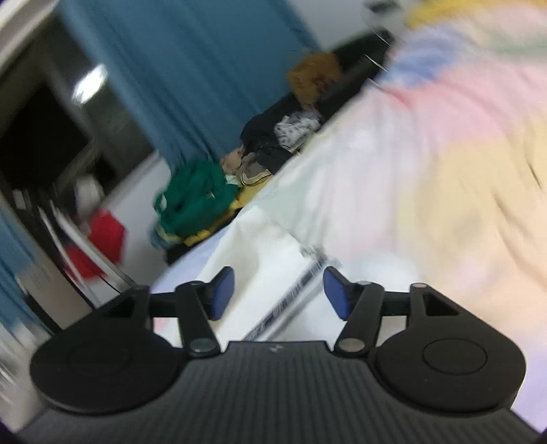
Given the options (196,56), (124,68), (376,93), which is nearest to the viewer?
(376,93)

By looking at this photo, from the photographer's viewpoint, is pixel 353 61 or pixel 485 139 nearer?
pixel 485 139

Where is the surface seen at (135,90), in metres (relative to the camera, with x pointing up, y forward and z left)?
(0.735, 1.218, 0.849)

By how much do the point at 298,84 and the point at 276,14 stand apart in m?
0.69

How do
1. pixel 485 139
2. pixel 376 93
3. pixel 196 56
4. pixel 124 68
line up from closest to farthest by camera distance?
pixel 485 139
pixel 376 93
pixel 124 68
pixel 196 56

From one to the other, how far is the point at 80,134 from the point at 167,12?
3.395ft

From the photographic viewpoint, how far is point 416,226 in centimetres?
26.1

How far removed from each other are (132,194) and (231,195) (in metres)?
0.77

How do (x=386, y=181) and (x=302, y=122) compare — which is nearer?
(x=386, y=181)

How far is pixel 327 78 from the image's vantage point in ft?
4.82

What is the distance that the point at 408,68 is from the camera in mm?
563

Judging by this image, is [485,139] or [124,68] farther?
[124,68]

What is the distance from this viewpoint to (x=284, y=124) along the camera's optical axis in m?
1.47

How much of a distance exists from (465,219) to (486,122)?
0.20 meters

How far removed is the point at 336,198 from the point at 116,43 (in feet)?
5.54

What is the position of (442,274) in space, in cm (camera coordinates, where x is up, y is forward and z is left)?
(-5.8, 20.2, -15.8)

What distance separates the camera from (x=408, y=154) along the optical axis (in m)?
0.34

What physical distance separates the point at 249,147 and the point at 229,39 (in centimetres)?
84.5

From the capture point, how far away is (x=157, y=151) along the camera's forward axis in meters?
1.50

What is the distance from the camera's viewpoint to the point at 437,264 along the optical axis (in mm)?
213

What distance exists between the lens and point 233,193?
3.910 feet

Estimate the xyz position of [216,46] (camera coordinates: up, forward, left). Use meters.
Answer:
(1.102, 1.386, 0.402)

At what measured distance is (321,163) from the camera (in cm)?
47.5
